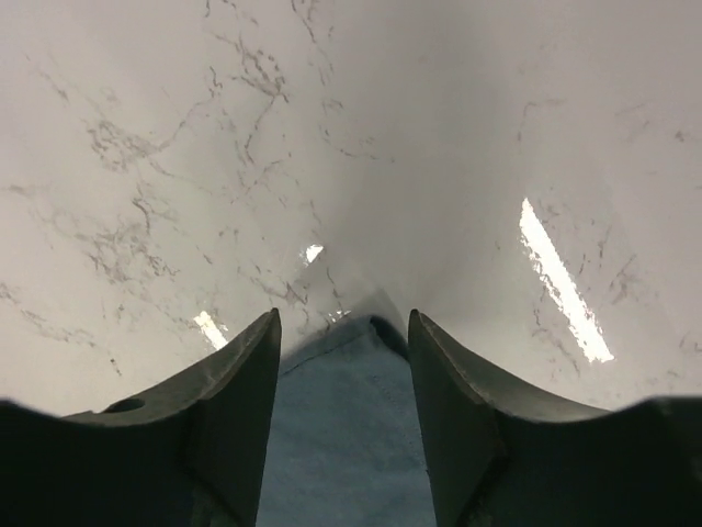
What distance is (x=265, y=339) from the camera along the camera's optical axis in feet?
0.39

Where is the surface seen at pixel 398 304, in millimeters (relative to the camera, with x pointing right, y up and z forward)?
(18, -14, 155)

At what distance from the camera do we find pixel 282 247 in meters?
0.16

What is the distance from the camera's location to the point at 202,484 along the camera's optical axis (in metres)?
0.07

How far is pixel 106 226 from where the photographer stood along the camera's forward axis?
0.570 feet

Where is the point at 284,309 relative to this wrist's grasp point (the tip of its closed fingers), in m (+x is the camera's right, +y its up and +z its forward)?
(-0.023, 0.003, 0.018)

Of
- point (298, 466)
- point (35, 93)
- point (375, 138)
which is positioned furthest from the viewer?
point (298, 466)

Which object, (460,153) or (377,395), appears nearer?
(460,153)

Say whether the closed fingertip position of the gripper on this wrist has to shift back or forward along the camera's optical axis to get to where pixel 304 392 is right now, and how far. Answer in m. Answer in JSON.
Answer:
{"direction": "forward", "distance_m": 0.029}

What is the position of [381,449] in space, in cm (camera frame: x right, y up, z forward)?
(1.3, -7.7, 17.8)

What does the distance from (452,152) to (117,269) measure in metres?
0.14

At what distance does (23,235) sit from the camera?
0.18 m

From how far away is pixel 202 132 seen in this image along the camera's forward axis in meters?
0.15

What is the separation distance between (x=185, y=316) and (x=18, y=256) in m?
0.09

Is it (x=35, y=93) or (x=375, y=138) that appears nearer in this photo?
(x=375, y=138)

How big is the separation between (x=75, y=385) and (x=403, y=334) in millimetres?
167

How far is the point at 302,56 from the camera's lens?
0.443ft

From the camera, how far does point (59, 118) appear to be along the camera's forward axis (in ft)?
0.53

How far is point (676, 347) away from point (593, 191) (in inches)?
2.33

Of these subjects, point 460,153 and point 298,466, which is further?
point 298,466

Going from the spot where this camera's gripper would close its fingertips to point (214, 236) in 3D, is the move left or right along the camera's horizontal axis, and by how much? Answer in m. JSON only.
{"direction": "left", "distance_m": 0.049}

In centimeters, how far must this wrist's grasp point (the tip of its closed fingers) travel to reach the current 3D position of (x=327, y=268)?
2.2

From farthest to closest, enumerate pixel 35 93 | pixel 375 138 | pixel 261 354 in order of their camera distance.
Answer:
pixel 35 93
pixel 375 138
pixel 261 354

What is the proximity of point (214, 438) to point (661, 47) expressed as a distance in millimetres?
144

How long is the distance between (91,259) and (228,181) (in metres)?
0.08

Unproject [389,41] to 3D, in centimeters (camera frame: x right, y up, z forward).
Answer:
(1.2, 6.7, 12.8)

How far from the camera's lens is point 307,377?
175mm
